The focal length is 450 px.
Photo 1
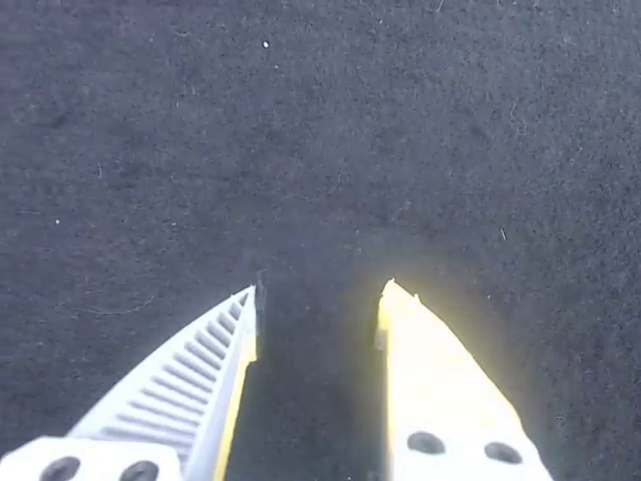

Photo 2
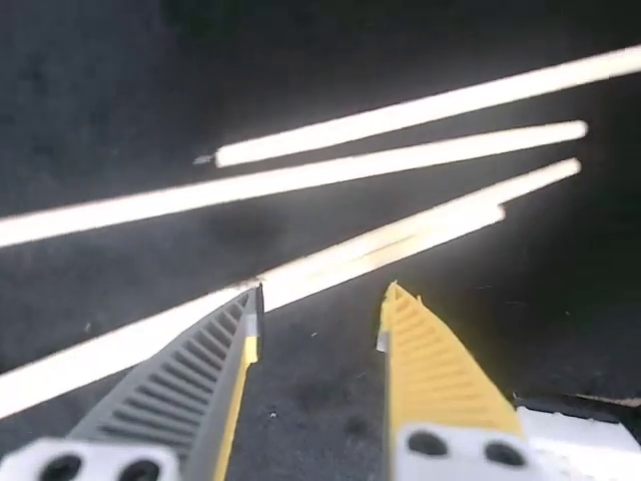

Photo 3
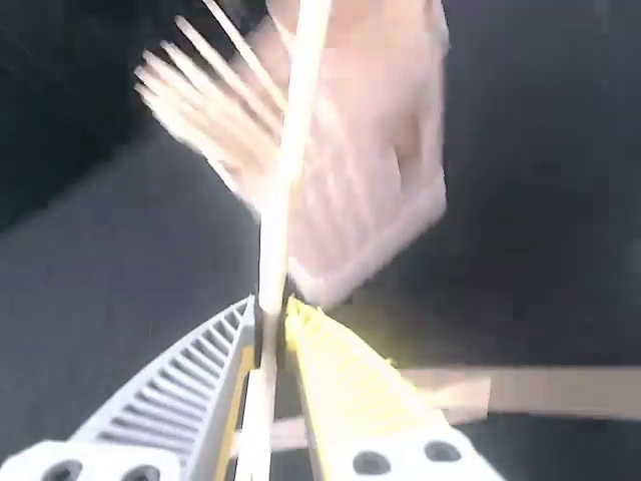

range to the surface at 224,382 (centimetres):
9.3
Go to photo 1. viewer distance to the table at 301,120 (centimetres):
15.7
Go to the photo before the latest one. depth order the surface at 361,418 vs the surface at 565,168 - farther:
surface at 361,418
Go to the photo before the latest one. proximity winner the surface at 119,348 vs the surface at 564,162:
surface at 564,162
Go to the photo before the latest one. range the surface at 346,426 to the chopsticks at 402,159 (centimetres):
10.4
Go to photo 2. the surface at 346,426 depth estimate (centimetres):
17.2
